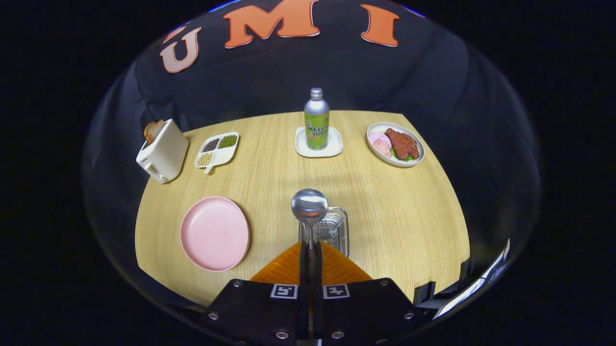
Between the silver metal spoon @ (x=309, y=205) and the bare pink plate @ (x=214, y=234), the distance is 29.2 centimetres.
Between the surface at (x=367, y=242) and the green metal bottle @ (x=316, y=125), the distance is 31.8 centimetres.
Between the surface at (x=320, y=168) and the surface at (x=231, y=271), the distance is 36.2 centimetres.
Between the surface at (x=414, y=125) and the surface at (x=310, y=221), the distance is 82.9 centimetres.
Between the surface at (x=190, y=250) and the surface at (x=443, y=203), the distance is 67.0 centimetres.
